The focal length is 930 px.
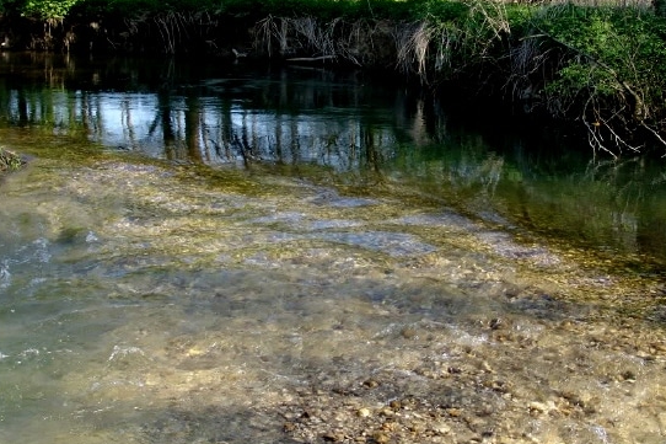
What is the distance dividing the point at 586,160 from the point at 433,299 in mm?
6227

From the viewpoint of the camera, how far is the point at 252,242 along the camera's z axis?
7702 mm

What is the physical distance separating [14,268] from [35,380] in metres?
2.12

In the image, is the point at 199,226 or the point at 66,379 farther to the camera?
the point at 199,226

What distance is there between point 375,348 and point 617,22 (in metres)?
8.34

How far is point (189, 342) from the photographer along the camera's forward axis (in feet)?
18.7

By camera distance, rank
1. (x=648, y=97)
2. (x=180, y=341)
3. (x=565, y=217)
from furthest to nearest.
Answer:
(x=648, y=97)
(x=565, y=217)
(x=180, y=341)

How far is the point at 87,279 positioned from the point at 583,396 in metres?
3.61

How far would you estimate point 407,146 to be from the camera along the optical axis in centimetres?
1248

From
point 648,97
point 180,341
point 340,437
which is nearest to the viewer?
point 340,437

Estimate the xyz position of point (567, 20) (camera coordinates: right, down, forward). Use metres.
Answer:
(3.27, -2.81, 13.00)

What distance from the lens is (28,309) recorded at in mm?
6185

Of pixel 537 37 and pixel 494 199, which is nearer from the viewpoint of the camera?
pixel 494 199

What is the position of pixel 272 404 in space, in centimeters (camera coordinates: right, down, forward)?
(-32, 97, 495)

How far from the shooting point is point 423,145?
12.6 meters

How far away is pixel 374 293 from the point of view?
6.61 m

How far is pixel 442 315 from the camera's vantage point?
623 centimetres

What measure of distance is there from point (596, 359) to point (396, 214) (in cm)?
352

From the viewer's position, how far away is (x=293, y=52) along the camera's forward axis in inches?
869

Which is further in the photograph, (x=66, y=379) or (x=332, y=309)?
(x=332, y=309)

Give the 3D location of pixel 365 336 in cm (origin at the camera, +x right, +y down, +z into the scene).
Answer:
(21, 72, 587)

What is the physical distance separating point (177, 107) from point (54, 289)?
8924 millimetres

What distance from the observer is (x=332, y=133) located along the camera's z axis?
13344 millimetres
